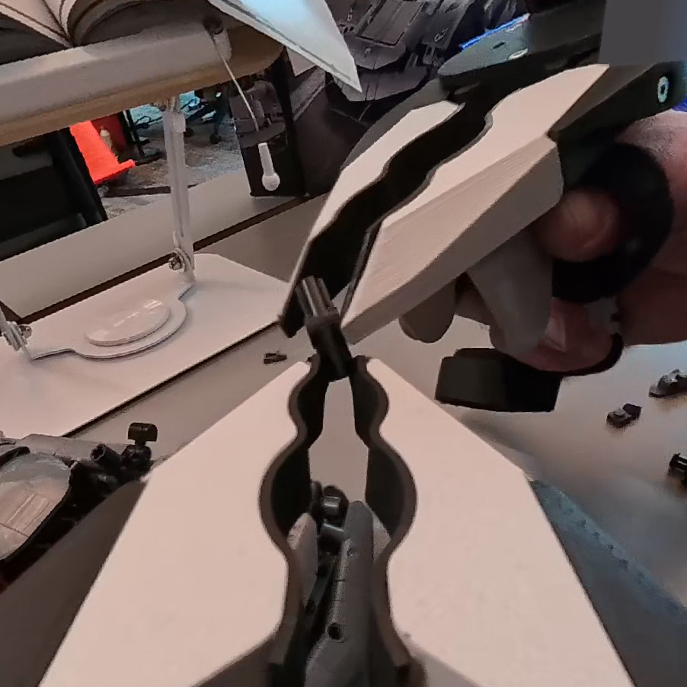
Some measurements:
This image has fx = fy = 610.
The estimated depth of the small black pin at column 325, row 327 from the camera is 136mm.
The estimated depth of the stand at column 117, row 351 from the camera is 423mm.
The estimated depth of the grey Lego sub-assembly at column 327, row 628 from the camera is 195mm.
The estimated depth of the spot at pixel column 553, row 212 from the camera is 160mm.
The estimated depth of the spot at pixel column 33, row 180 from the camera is 1337mm.
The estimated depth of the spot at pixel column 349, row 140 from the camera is 675mm.
